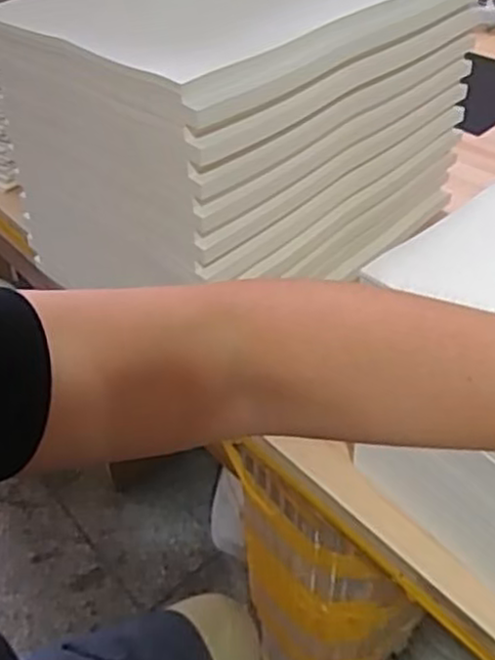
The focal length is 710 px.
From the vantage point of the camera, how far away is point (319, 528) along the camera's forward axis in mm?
675

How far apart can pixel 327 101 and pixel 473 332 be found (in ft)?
0.92

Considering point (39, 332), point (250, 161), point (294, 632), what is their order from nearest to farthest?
1. point (39, 332)
2. point (250, 161)
3. point (294, 632)

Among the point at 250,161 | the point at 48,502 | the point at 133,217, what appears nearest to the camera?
the point at 250,161

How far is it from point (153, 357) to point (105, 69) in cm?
24.6

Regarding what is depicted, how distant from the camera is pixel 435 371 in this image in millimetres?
319

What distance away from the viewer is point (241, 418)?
36.1 cm

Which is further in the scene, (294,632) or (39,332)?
(294,632)

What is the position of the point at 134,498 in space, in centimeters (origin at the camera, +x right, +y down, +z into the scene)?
(-22.7, 32.7, 148.3)

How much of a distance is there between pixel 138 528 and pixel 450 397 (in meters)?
1.21

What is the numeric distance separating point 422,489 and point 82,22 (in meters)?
0.42

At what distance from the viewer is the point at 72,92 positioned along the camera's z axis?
52.3cm

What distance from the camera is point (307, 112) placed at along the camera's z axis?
516mm

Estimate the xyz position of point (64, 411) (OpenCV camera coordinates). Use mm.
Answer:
(-77, 33, 308)

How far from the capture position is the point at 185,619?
0.80 m

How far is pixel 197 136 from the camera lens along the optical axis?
1.470 ft

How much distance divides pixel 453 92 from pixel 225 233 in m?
0.32

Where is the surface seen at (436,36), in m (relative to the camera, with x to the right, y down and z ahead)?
(0.171, -0.263, 0.605)

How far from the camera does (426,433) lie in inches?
13.22

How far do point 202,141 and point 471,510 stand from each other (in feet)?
0.94

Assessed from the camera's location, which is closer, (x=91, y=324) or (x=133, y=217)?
(x=91, y=324)

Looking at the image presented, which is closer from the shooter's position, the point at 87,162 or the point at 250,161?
the point at 250,161

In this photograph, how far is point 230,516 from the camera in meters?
1.26
